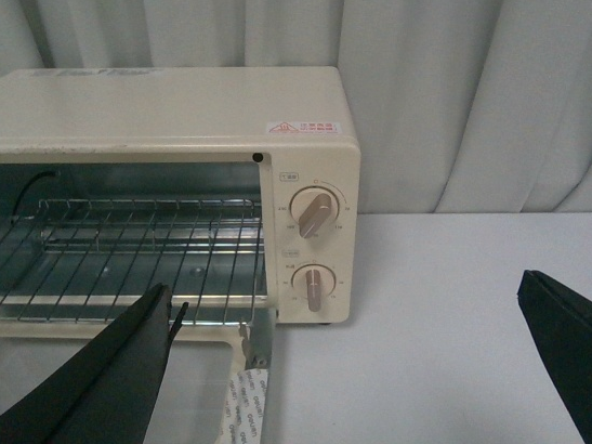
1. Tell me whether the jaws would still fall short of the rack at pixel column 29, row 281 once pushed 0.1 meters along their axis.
yes
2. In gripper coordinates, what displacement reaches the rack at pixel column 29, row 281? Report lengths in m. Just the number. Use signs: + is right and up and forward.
-0.270, -0.220, 0.243
